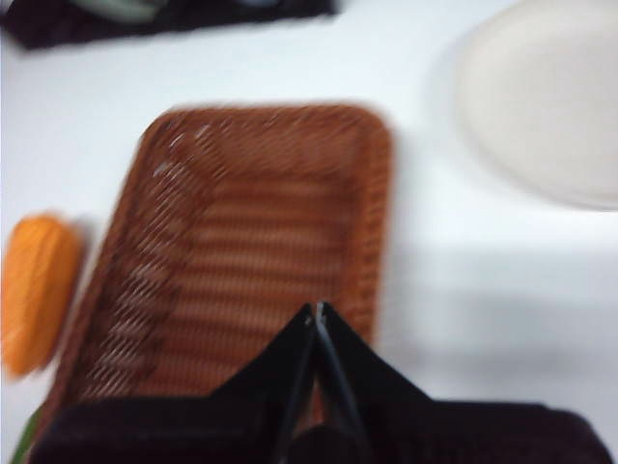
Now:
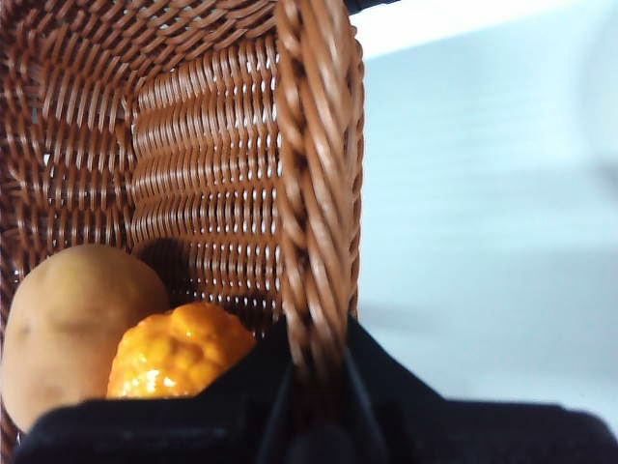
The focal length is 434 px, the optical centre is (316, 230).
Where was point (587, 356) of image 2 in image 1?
[424, 267]
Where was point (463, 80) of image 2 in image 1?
[353, 80]
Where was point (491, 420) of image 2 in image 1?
on the gripper
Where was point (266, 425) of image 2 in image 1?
on the gripper
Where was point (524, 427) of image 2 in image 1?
on the gripper
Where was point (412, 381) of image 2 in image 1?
on the gripper
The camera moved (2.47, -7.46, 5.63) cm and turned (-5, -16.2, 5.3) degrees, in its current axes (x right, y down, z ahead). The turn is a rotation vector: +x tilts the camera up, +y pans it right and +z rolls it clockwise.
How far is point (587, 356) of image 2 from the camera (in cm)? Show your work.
In image 1: (424, 267)
Lens distortion: small
Corrected for the turn = (424, 267) rotated by (5, 16.2, -5.3) degrees = (569, 214)
Shift in y = 214 - 356 = -142 px
Pixels from centre = 214 - 230 = -16 px
Depth = (focal length * move down - pixels from centre * move ahead) / shift = (434 * (-7.46) - (-16) * 5.63) / (-142) = (-3237.64 - (-90.08)) / (-142) = -3147.56 / (-142) = 22.2 cm
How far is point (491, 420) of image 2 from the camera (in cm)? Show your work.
In image 1: it moves with the camera, so can't triangulate
Depth ≈ 5.5 cm
